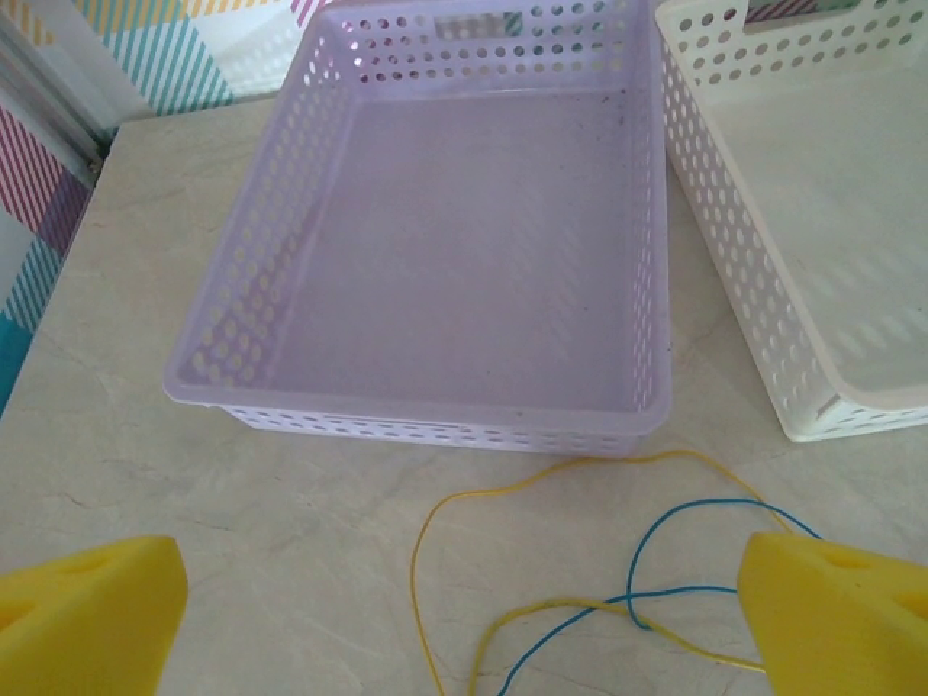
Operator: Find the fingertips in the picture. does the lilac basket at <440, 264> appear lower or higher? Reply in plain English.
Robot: The lilac basket at <440, 264> is higher in the picture.
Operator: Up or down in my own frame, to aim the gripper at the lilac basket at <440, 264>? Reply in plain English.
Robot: In the gripper's own frame, the vertical direction toward the lilac basket at <440, 264> is down.
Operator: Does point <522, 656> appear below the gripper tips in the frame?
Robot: Yes.
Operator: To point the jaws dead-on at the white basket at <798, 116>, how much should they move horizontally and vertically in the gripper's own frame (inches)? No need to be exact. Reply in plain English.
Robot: The alignment correction needed for the white basket at <798, 116> in the gripper frame is 10 inches to the right and 2 inches up.
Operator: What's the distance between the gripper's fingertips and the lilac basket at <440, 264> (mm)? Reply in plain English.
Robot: The gap from the gripper tips to the lilac basket at <440, 264> is around 324 millimetres.
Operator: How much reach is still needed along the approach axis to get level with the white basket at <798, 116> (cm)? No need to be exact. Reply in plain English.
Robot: The approach-axis offset between the TCP and the white basket at <798, 116> is 37 centimetres.
